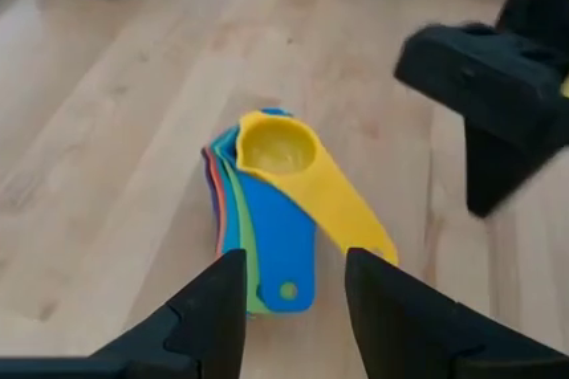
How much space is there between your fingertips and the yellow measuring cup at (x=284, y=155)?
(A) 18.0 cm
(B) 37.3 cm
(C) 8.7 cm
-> (A)
